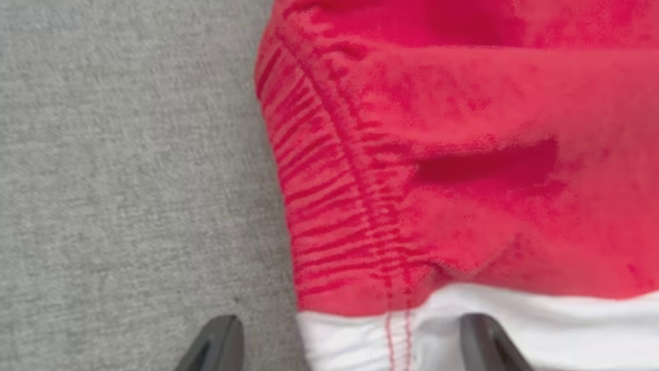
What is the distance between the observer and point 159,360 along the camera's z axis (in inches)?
4.16

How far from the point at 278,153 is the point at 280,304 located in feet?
0.104

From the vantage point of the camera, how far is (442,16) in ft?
0.464

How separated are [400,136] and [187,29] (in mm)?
72

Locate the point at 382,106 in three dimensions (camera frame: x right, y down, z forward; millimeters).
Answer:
(10, -15, 112)

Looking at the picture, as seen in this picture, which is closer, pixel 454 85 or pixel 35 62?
pixel 454 85

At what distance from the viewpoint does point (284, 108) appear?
0.118 m

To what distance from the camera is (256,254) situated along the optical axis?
121 mm

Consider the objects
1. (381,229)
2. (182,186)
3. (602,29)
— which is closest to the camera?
(381,229)

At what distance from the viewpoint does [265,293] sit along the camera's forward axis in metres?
0.117

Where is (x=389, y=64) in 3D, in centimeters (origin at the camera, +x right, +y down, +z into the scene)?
(1.2, -2.4, 11.3)

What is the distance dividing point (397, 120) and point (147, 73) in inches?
2.57

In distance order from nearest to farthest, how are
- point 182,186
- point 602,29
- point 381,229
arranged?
point 381,229, point 182,186, point 602,29

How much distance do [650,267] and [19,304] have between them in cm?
14.0

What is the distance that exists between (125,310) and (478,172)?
7.7 cm

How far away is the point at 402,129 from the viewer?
4.35 inches

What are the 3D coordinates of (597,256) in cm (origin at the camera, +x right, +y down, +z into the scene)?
(6.2, 1.6, 12.5)

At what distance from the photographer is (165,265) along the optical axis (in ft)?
0.378

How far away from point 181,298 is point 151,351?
0.012 metres

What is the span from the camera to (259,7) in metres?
0.161

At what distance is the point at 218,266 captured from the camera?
117mm

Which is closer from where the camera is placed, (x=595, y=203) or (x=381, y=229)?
(x=381, y=229)
